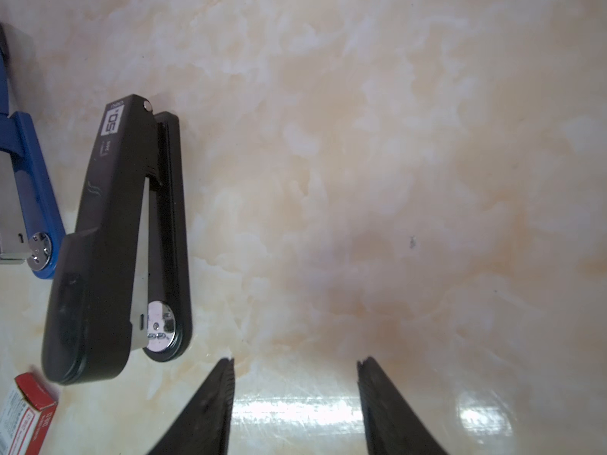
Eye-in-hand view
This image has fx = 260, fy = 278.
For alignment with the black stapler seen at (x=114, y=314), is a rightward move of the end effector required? no
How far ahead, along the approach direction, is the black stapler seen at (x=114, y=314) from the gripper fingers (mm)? 30 mm
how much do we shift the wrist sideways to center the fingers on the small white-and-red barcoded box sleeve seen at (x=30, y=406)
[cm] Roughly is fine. left 19 cm
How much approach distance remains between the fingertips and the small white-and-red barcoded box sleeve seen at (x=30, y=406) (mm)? 53 mm
